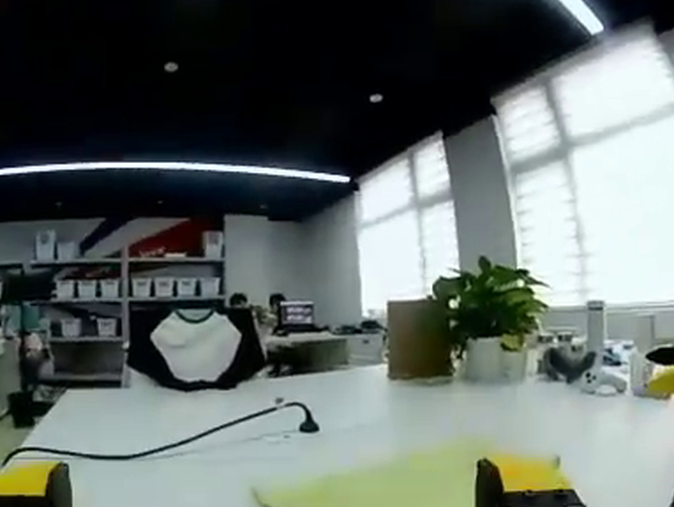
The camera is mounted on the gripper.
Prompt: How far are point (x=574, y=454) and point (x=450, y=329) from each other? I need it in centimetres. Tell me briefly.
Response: The distance from point (x=574, y=454) to point (x=450, y=329) is 72.6 centimeters.

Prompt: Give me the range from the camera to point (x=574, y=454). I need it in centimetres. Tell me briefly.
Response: The estimated depth of point (x=574, y=454) from the camera is 40.5 centimeters.

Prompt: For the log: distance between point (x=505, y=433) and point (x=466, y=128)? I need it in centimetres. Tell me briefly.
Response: The actual distance between point (x=505, y=433) and point (x=466, y=128) is close to 311.1 centimeters.

